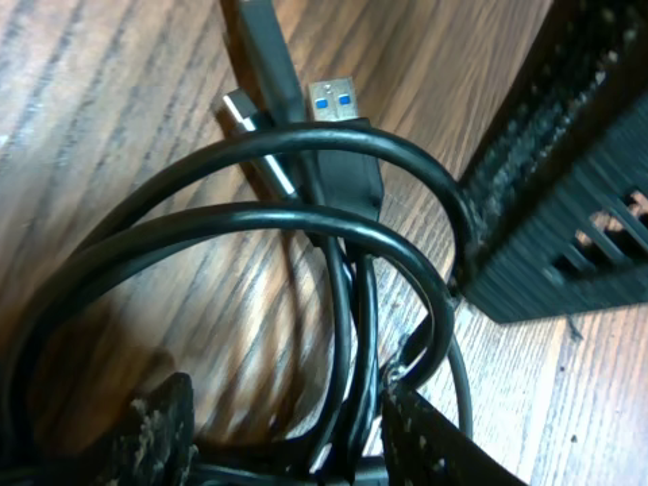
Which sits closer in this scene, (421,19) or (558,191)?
(558,191)

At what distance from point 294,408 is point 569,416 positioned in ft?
0.463

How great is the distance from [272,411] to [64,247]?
69 mm

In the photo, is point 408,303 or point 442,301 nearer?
point 442,301

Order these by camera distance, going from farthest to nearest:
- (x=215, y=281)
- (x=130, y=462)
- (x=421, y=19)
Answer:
(x=421, y=19) → (x=215, y=281) → (x=130, y=462)

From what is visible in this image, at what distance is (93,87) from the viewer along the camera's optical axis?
0.094 meters

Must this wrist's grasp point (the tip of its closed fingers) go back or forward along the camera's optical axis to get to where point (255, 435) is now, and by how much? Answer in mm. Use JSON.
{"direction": "forward", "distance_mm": 25}

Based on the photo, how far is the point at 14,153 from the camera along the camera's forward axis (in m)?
0.087

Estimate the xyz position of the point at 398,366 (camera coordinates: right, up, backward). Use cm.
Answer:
(2.3, -3.9, -13.9)

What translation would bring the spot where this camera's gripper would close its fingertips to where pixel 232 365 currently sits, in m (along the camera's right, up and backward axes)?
(-0.017, 0.001, -0.020)

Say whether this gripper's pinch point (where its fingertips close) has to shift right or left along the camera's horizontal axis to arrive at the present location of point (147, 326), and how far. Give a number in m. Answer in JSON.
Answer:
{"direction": "left", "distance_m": 0.035}

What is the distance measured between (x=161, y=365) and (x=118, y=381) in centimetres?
1.0

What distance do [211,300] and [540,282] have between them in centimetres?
7.5

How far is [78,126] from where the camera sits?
0.093 m

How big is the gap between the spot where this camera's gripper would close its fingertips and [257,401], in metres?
0.028

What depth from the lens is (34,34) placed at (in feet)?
0.288

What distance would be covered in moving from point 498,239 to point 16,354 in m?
0.093

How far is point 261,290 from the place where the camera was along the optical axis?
11.8cm

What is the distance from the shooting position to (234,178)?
4.43 inches

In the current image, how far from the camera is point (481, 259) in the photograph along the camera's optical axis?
0.282ft

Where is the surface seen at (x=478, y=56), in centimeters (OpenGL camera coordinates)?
(5.4, 6.6, -15.8)

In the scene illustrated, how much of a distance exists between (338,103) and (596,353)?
0.576 ft

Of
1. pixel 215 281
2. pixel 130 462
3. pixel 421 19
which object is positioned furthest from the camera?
pixel 421 19

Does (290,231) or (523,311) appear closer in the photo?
(523,311)

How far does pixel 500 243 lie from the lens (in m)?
0.081

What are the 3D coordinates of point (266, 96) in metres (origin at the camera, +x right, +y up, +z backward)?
(-0.014, 0.034, -0.102)

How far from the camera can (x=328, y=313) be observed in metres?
0.130
